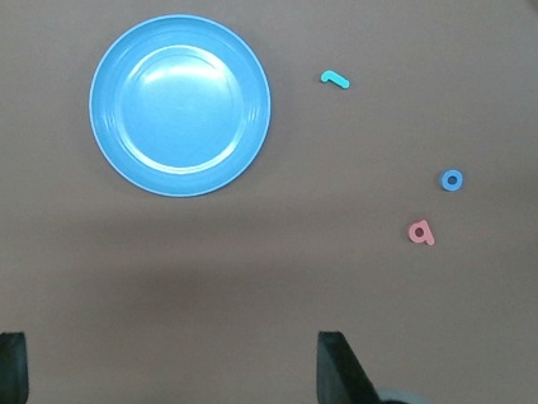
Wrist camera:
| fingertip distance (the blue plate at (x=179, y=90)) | 0.41 m |
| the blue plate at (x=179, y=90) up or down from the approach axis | up |
